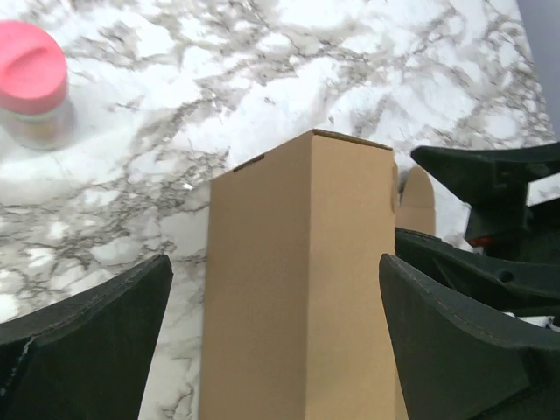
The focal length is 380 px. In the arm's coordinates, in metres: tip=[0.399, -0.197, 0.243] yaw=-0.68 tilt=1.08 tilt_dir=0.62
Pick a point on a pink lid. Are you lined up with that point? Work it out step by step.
Pink lid: pixel (23, 74)
Going straight down, the gripper lands at: (173, 266)
Gap right in the picture ≈ -0.103 m
Gap up in the picture ≈ 0.097 m
Picture right, in the arm's axes = (cos(yaw), sin(yaw)) = (cos(-0.68), sin(-0.68)) = (0.778, -0.629)
Picture up, in the arm's axes = (-sin(yaw), cos(yaw)) = (0.629, 0.778)
Move = gap right * picture right + gap up * picture up = -0.103 * (0.778, -0.629) + 0.097 * (0.629, 0.778) = (-0.019, 0.140) m
Target = tip + move = (0.399, -0.197) + (-0.019, 0.140) = (0.380, -0.057) m
Length of the move = sqrt((-0.019)^2 + 0.140^2) = 0.141 m
Lined up (within 0.02 m)? 0.141 >= 0.02, so no
